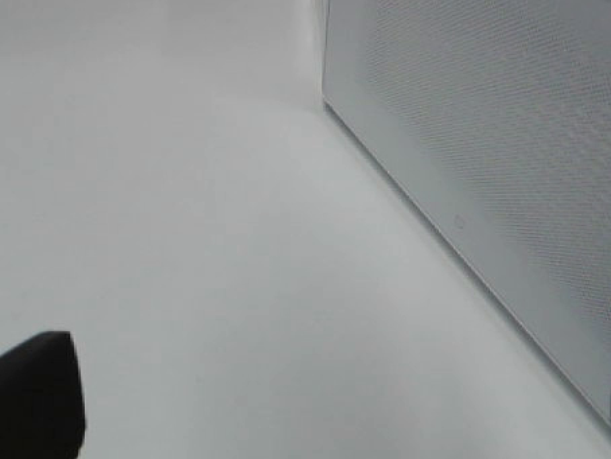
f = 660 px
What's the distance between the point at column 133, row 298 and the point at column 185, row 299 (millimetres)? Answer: 31mm
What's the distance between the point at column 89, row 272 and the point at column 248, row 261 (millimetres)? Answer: 99mm
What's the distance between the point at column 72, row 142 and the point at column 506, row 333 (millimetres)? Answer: 340mm
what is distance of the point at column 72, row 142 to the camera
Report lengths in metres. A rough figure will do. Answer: 0.51m
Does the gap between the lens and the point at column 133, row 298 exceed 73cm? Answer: No
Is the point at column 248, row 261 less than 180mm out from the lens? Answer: No
